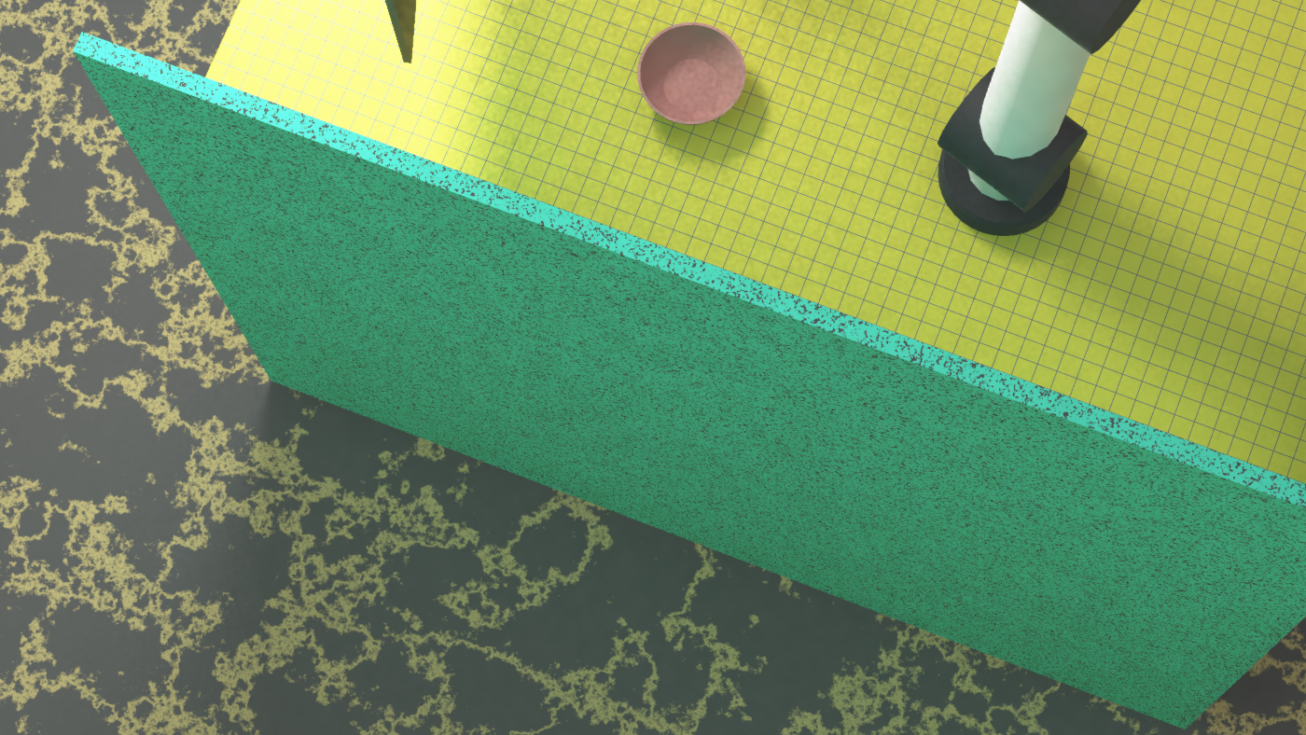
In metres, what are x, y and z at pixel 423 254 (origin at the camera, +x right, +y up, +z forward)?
(-0.225, 0.111, 2.887)

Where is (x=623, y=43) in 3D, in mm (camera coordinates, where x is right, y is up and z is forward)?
(-30, 335, 3047)

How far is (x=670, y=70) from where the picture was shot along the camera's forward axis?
119.42 inches

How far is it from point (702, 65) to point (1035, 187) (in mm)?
396

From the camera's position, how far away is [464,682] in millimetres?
3714

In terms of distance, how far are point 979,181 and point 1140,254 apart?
18.4 cm

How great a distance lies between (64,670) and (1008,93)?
159.9cm

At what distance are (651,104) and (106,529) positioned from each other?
1157 mm

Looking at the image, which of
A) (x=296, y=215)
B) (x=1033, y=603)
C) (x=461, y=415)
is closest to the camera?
(x=296, y=215)

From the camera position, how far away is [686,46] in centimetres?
302.9

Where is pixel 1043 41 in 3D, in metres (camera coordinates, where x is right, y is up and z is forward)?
(0.346, 0.289, 2.609)

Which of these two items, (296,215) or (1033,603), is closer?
(296,215)

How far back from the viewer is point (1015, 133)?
2.791 m

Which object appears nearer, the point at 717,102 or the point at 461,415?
the point at 717,102

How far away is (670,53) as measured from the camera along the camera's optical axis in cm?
302.9

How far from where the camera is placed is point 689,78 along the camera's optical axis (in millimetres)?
3031

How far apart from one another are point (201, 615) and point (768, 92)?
116.1 centimetres

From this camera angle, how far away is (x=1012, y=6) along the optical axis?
119.93 inches

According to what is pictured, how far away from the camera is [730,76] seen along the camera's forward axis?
3.018m

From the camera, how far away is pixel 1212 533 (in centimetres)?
273.9

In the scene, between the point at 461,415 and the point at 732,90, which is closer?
the point at 732,90

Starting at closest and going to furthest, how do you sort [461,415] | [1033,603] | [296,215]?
1. [296,215]
2. [1033,603]
3. [461,415]

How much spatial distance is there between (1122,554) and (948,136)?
1.498 ft
